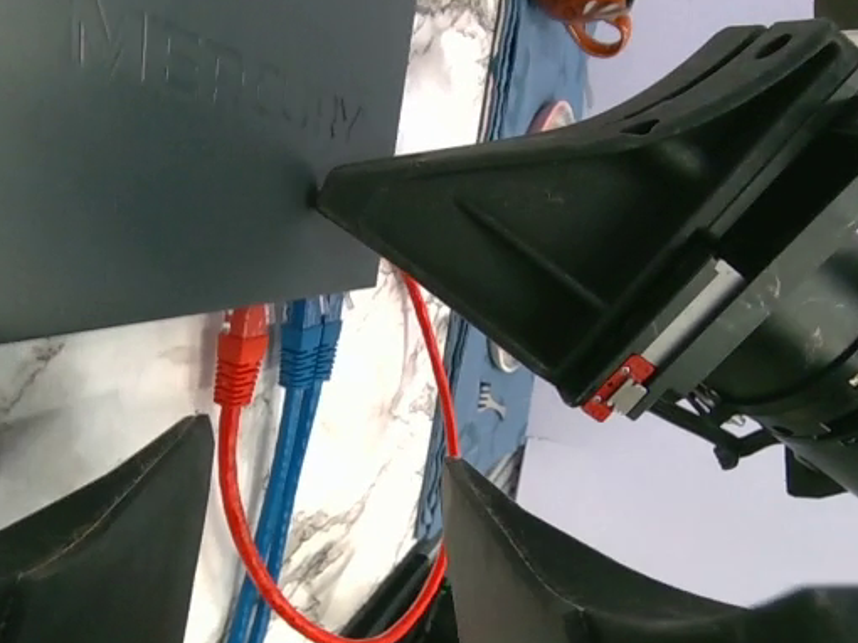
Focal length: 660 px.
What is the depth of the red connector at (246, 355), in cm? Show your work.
Physical size ≈ 1.4 cm
Opposite edges: (217, 354), (264, 357)
Size in the image = √((264 - 217)² + (357 - 354)²) = 47 px
Depth = focal length · physical size / size in the image = 660 · 1.4 / 47 = 19.7 cm
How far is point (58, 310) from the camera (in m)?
0.11
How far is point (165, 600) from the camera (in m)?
0.12
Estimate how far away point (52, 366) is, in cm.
14.5
